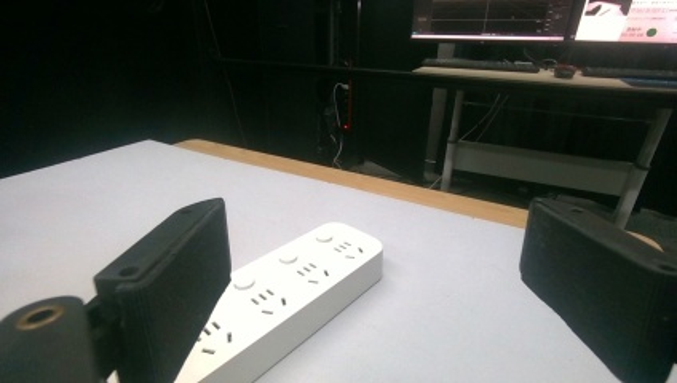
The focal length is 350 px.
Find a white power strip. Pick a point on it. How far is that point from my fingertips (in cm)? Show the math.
Where the fingertips would meet: pixel (365, 211), depth ≈ 11.2 cm
White power strip: pixel (294, 288), depth ≈ 25.4 cm
Forward = object depth − fingertip depth = 25.4 − 11.2 = 14.2 cm
Right of the fingertips ≈ -4.1 cm
Down from the fingertips ≈ 6.4 cm
Straight-line distance = √(forward² + right² + down²) = √(14.2² + (-4.1)² + 6.4²) = 16.1 cm
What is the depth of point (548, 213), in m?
0.086
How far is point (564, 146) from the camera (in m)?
1.803
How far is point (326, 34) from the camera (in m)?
1.646
